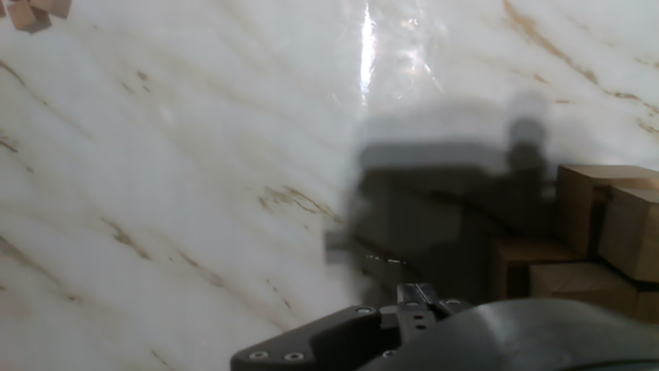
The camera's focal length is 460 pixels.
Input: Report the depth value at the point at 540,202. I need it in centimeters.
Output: 38
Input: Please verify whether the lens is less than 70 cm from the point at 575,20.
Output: Yes
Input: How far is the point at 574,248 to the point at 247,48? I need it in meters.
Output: 0.29
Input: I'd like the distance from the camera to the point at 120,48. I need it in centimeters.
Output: 39
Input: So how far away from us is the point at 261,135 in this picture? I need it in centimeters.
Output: 39
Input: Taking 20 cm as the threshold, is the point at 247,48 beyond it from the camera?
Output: Yes
